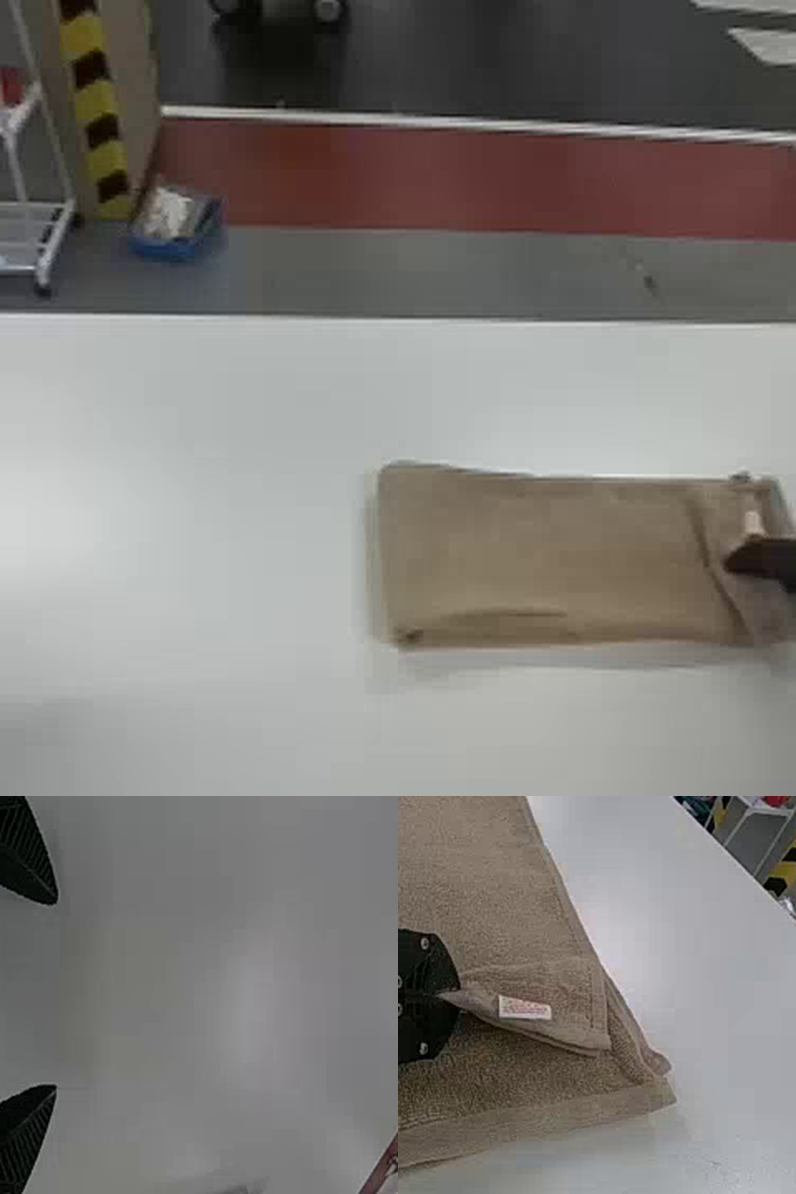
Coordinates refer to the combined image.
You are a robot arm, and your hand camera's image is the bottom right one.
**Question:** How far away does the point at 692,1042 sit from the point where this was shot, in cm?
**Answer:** 25.8 cm

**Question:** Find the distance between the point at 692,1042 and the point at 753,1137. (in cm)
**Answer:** 6.9 cm

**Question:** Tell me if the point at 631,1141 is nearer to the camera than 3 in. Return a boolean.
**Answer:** false

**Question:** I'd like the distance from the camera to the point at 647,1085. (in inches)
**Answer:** 8.6 in

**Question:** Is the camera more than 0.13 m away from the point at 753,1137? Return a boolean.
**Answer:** true

